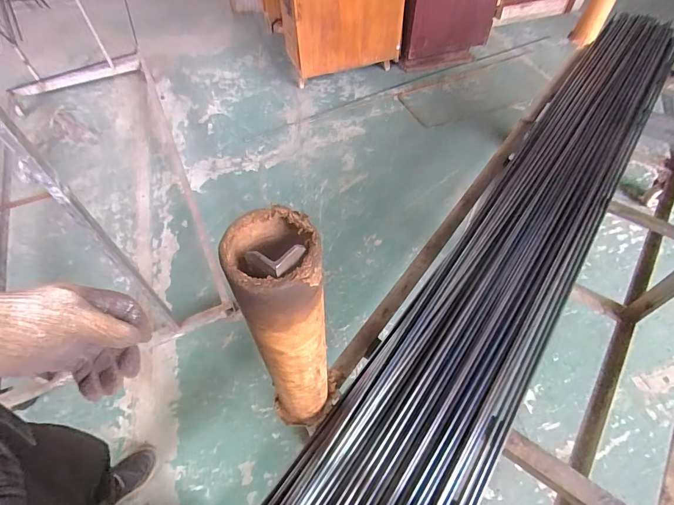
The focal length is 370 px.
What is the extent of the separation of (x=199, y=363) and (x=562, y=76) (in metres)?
1.639

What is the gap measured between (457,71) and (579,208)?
1848 millimetres

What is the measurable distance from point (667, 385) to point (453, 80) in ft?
6.487

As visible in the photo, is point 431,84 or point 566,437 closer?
point 566,437

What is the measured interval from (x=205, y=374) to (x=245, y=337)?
18.2cm

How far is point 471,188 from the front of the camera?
1029 millimetres

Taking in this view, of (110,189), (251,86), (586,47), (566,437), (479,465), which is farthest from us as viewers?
(251,86)

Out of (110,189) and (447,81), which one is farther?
(447,81)

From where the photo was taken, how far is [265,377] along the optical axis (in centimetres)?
129.6

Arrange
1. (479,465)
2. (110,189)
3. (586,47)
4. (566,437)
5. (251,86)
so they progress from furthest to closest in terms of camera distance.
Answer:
1. (251,86)
2. (110,189)
3. (586,47)
4. (566,437)
5. (479,465)

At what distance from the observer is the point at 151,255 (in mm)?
1588

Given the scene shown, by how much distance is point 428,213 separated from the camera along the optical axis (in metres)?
1.720

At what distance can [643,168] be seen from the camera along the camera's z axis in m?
1.808

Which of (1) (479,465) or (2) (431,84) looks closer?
(1) (479,465)

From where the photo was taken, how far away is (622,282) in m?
1.544

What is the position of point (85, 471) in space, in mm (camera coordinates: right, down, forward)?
(-430, 375, 639)

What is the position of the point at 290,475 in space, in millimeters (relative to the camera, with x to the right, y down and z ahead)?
(-78, 377, 633)

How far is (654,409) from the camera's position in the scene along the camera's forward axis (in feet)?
3.985

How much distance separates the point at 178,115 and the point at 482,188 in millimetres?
1821

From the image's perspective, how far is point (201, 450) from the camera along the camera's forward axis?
1.180m

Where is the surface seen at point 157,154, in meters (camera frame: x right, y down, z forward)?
(-0.981, -0.536, 2.036)

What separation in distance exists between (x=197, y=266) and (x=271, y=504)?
41.00 inches

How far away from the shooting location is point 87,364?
0.407m
